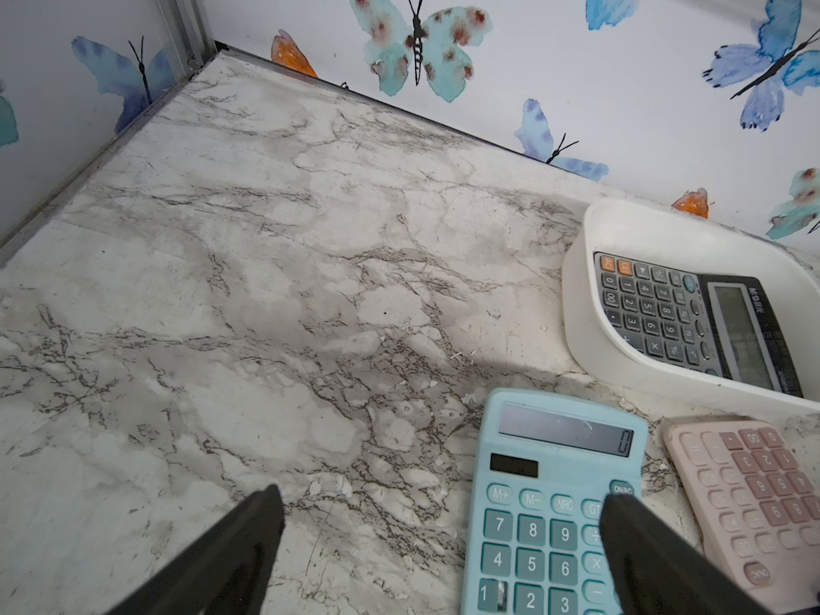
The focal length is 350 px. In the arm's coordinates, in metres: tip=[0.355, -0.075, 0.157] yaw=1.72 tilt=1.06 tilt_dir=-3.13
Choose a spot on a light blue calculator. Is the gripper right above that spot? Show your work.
Light blue calculator: at (560, 449)
Where the gripper would land: (384, 531)
Gap right in the picture ≈ 0.112 m
Gap up in the picture ≈ 0.045 m
Picture right, in the arm's axes = (cos(yaw), sin(yaw)) = (cos(1.72), sin(1.72)) = (-0.149, 0.989)
Picture up, in the arm's axes = (-sin(yaw), cos(yaw)) = (-0.989, -0.149)
Move = gap right × picture right + gap up × picture up = 0.112 × (-0.149, 0.989) + 0.045 × (-0.989, -0.149) = (-0.061, 0.104) m
Goal = tip + move = (0.355, -0.075) + (-0.061, 0.104) = (0.294, 0.029) m
Length of the move = √((-0.061)² + 0.104²) = 0.121 m
Lined up (within 0.02 m)? 0.121 ≥ 0.02, so no
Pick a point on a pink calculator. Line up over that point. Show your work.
Pink calculator: at (775, 536)
Where the gripper would land: (384, 531)
Gap right in the picture ≈ 0.277 m
Gap up in the picture ≈ -0.003 m
Picture right, in the arm's axes = (cos(yaw), sin(yaw)) = (cos(1.72), sin(1.72)) = (-0.149, 0.989)
Picture up, in the arm's axes = (-sin(yaw), cos(yaw)) = (-0.989, -0.149)
Move = gap right × picture right + gap up × picture up = 0.277 × (-0.149, 0.989) + (-0.003) × (-0.989, -0.149) = (-0.038, 0.274) m
Goal = tip + move = (0.355, -0.075) + (-0.038, 0.274) = (0.317, 0.199) m
Length of the move = √((-0.038)² + 0.274²) = 0.277 m
Lined up to begin with (within 0.02 m)? 0.277 ≥ 0.02, so no
